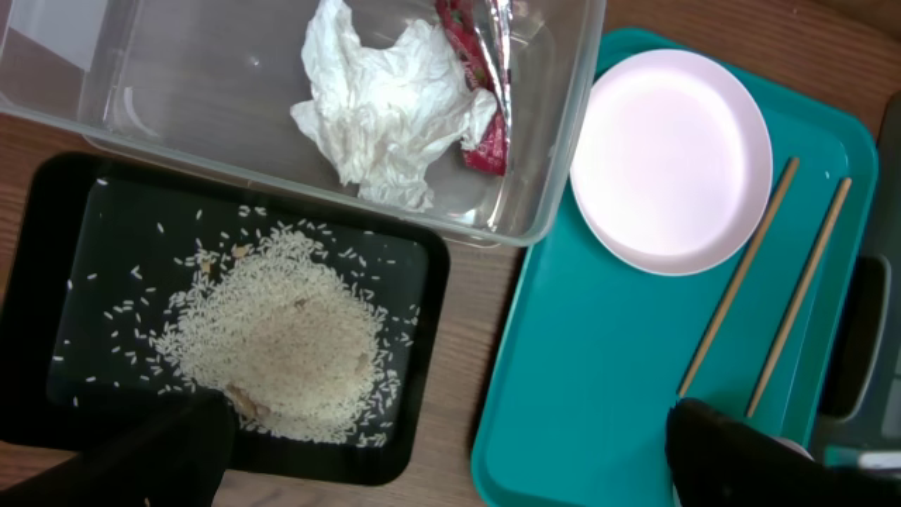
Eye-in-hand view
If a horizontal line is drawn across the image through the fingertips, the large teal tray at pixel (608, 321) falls above it.
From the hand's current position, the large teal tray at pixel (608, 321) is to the right.
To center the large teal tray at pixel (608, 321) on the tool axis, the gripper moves 13 centimeters right and 15 centimeters down.
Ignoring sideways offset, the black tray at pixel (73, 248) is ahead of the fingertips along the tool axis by 22 centimeters.
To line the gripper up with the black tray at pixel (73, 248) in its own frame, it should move 27 centimeters left and 6 centimeters down.
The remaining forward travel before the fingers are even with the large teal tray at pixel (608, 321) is 26 centimeters.
